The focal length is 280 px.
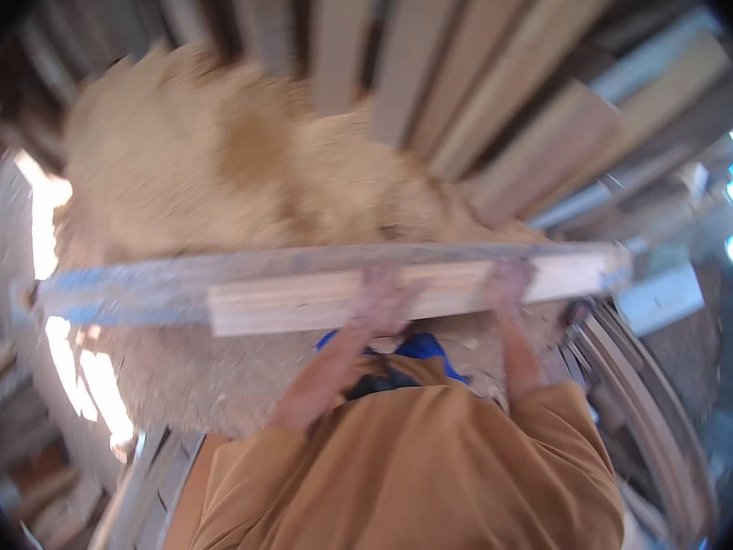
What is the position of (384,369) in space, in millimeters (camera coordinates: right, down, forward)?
(35, 182, 522)

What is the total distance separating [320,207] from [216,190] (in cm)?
31.9

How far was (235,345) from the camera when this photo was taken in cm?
127.7

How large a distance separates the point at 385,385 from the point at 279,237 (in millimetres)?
535

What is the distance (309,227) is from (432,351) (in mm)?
513

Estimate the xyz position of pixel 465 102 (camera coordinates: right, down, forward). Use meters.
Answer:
(0.275, -0.485, 0.648)

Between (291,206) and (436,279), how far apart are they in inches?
18.42

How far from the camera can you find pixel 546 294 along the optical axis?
61.1 cm

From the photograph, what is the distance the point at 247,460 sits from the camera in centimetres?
24.3

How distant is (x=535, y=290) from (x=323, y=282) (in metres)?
0.503

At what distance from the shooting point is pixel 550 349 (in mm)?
1405

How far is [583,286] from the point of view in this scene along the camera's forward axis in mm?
643

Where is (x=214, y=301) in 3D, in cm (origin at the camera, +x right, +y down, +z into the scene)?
(-33.3, 5.7, 55.4)

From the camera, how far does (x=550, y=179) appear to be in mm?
826

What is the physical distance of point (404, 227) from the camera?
1.018 meters

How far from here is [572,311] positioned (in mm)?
1306

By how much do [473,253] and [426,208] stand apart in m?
0.414

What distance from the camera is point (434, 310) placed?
22.48 inches
